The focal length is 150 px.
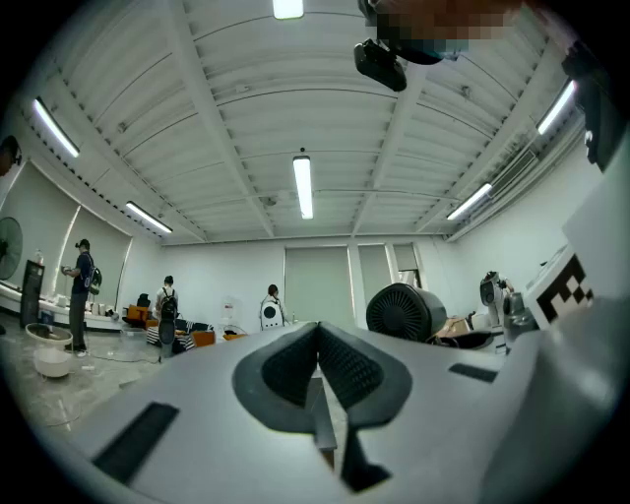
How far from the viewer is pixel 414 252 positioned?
11.384ft

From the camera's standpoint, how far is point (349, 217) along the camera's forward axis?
2.963 m

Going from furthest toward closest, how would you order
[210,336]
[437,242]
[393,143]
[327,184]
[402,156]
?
[437,242]
[210,336]
[327,184]
[402,156]
[393,143]

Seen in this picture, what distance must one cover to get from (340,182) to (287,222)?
146.0 centimetres

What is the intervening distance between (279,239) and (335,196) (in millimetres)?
1753

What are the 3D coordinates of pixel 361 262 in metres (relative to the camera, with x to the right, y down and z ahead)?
(1.035, 0.260, 3.298)

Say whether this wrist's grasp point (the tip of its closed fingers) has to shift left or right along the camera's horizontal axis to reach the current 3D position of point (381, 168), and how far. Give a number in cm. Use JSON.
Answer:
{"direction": "right", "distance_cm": 82.0}

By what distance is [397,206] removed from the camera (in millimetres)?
2628

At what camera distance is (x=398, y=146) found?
4.388 feet

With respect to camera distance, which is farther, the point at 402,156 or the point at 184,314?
the point at 184,314

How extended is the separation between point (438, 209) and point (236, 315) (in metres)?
4.721

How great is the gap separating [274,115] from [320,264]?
280.5 centimetres

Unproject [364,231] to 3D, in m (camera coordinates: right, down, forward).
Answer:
(1.105, -0.440, 3.289)

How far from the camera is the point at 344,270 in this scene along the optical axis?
3304mm

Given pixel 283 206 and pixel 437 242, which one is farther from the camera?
pixel 437 242

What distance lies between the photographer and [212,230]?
3.214m

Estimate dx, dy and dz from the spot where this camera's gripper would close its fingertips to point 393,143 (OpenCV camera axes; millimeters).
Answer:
(834, -1237, 1199)

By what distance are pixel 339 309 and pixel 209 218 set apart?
3374 mm

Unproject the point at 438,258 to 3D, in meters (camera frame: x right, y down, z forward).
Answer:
(3.247, 0.198, 3.298)

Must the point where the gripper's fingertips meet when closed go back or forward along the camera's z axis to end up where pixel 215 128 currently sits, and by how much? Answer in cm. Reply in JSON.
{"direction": "forward", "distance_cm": 89.8}

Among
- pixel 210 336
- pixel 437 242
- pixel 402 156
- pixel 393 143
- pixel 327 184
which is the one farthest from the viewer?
pixel 437 242

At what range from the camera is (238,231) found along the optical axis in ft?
10.969

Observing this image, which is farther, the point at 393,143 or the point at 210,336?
the point at 210,336

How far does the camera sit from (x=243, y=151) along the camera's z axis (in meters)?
1.474

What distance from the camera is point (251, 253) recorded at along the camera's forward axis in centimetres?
331.5

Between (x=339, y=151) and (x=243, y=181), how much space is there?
127.3 cm

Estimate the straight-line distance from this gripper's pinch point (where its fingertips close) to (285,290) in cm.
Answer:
317.0
